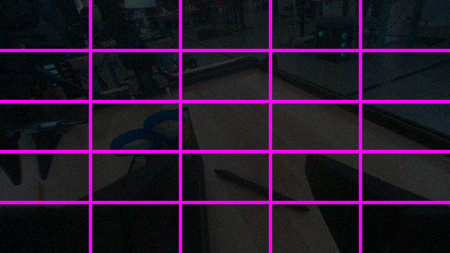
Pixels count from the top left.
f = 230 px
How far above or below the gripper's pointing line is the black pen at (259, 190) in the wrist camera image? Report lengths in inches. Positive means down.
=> 5.2
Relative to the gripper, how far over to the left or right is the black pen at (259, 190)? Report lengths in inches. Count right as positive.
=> 1.4
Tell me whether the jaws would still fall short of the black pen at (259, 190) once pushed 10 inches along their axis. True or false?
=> False.
